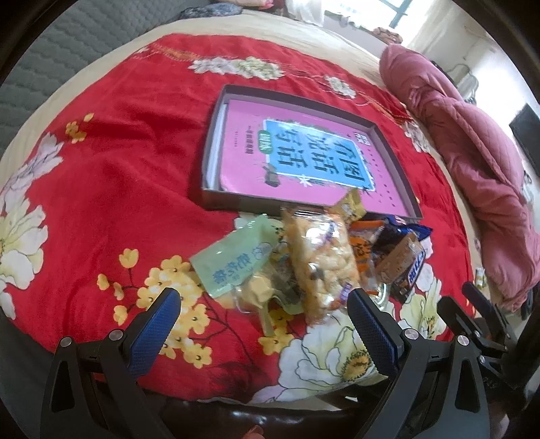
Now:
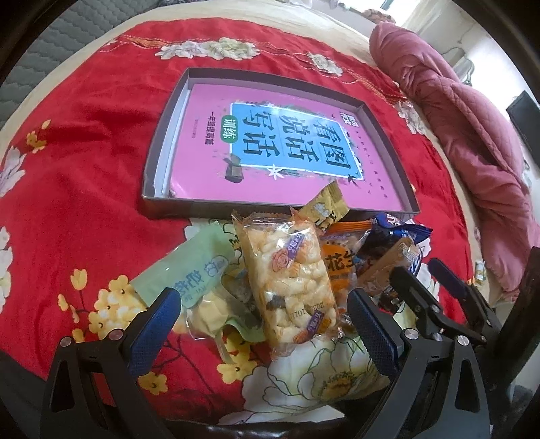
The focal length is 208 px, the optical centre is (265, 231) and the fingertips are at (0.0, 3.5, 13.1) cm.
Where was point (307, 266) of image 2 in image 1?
[339, 248]
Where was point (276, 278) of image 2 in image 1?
[317, 255]
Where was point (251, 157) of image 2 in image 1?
[284, 167]
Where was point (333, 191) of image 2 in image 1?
[355, 196]
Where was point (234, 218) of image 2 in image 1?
[283, 209]
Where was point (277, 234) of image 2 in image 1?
[317, 222]
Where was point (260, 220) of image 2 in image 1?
[301, 212]
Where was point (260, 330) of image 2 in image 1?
[298, 304]
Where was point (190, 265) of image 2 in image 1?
[240, 249]
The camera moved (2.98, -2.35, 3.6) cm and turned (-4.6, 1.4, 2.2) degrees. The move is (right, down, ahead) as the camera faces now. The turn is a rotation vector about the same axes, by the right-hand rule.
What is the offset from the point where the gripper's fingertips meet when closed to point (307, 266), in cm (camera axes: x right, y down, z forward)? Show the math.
Same point in image 1: (339, 248)
Lens distortion: small
Corrected for the turn = (339, 248) rotated by (4.6, -1.4, -2.2) degrees = (333, 228)
Parallax in y = 228 − 266 = -38 px
Pixels from centre = 228 − 231 = -3 px
Depth = (focal length × move down − pixels from centre × move ahead) ÷ parallax = (208 × (-2.35) − (-3) × 3.6) ÷ (-38) = (-488.8 − (-10.8)) ÷ (-38) = -478 ÷ (-38) = 12.6 cm
Right of the camera = (x − centre x) × depth ÷ focal length = (307 − 265) × 12.6 ÷ 208 = 2.5 cm
Down from the camera = (y − centre y) × depth ÷ focal length = (266 − 231) × 12.6 ÷ 208 = 2.1 cm
Offset = (right, down, depth) − fingertips = (2.5, 2.1, 12.6) − (0.0, 3.5, 13.1) = (2.5, -1.4, -0.5) cm
Between the fingers? maybe
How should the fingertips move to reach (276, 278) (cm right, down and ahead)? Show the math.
Same point in image 1: (317, 255)
Lens distortion: small
Corrected for the turn = (317, 255) rotated by (4.6, -1.4, -2.2) degrees = (312, 236)
Parallax in y = 236 − 278 = -42 px
Pixels from centre = 236 − 231 = 5 px
Depth = (focal length × move down − pixels from centre × move ahead) ÷ parallax = (208 × (-2.35) − 5 × 3.6) ÷ (-42) = (-488.8 − 18) ÷ (-42) = -506.8 ÷ (-42) = 12.1 cm
Right of the camera = (x − centre x) × depth ÷ focal length = (276 − 265) × 12.1 ÷ 208 = 0.6 cm
Down from the camera = (y − centre y) × depth ÷ focal length = (278 − 231) × 12.1 ÷ 208 = 2.7 cm
Offset = (right, down, depth) − fingertips = (0.6, 2.7, 12.1) − (0.0, 3.5, 13.1) = (0.6, -0.8, -1.0) cm
Between the fingers? yes
